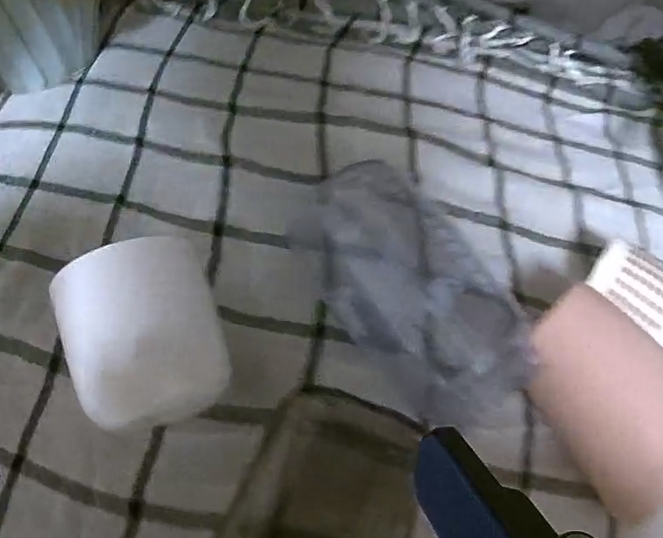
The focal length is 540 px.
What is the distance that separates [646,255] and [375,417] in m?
0.178

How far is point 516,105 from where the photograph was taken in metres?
0.408

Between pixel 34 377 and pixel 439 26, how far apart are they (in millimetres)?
401

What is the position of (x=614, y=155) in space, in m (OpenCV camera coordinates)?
(0.241, -0.092, 0.398)

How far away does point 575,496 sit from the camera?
238 mm

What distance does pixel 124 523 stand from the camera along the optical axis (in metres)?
0.199

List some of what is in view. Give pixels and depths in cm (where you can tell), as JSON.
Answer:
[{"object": "clear smoky glass", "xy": [310, 536]}, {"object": "white cup", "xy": [140, 331], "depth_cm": 18.9}, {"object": "grey marbled cup", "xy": [413, 294], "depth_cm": 21.6}, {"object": "pink cup", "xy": [623, 397], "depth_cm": 20.9}]

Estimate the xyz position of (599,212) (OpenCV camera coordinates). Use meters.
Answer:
(0.197, -0.040, 0.354)

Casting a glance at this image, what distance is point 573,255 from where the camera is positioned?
32.8cm

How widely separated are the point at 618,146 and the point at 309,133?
0.885 ft

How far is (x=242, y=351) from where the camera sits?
0.254 m

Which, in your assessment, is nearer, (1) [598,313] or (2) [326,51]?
(1) [598,313]

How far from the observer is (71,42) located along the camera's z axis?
0.334m

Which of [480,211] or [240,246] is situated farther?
[480,211]

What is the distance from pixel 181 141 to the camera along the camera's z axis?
0.329 m

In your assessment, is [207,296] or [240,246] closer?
[207,296]

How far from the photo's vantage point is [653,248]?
34.5cm

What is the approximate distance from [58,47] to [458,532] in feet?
1.254
